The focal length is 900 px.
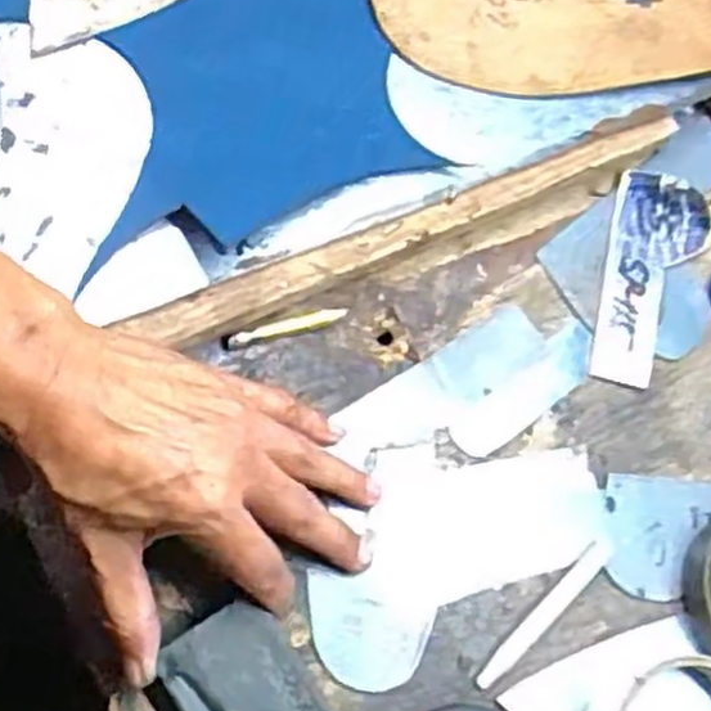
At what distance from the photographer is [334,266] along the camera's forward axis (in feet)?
1.38

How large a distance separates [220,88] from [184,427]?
0.609ft

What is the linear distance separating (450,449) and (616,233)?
0.15 metres

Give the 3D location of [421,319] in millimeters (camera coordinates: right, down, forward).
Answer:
(32, -18, 452)

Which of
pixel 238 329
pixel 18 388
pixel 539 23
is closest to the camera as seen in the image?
pixel 18 388

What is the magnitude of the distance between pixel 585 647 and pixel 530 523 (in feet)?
0.19

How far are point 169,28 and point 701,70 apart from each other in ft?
0.94

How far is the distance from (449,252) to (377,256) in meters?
0.05

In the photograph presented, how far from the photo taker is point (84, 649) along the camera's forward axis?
1111 mm

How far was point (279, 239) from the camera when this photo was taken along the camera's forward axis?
41.0 centimetres

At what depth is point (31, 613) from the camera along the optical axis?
1122 millimetres

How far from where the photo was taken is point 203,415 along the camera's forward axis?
1.128ft

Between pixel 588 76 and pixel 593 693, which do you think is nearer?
pixel 593 693

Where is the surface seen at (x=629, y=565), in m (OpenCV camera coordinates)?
(0.127, 0.098, 0.438)

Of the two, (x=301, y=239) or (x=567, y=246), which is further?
(x=567, y=246)

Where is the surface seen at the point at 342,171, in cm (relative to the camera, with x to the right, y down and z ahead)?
(-0.7, -8.9, 43.1)

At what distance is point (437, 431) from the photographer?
433 mm

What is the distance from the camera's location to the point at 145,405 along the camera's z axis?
0.34 metres

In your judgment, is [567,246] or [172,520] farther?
[567,246]

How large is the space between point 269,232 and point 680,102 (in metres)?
0.24

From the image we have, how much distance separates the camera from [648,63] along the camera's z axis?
1.603ft

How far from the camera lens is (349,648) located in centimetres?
39.6

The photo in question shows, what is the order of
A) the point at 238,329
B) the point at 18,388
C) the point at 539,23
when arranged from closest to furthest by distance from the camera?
the point at 18,388 → the point at 238,329 → the point at 539,23
